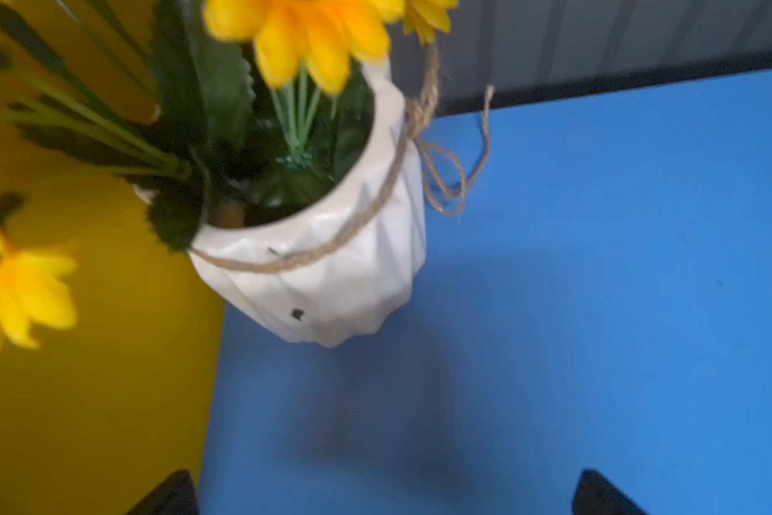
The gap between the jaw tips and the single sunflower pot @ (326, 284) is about 5.4 centimetres.
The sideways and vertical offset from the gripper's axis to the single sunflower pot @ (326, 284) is 1.7 centimetres left and 3.1 centimetres up.
